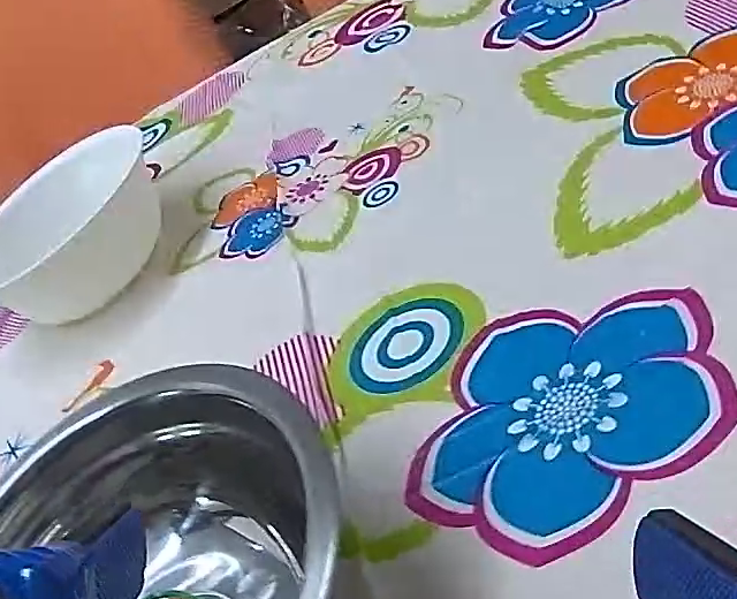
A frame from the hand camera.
Would you say point x=466, y=404 or point x=671, y=490 is farther from the camera?
Point x=466, y=404.

Point x=362, y=241 or point x=485, y=268: which one is farther away from the camera?
Point x=362, y=241.

Which of point x=422, y=383 and point x=362, y=62 is the camera farther from?
Point x=362, y=62.

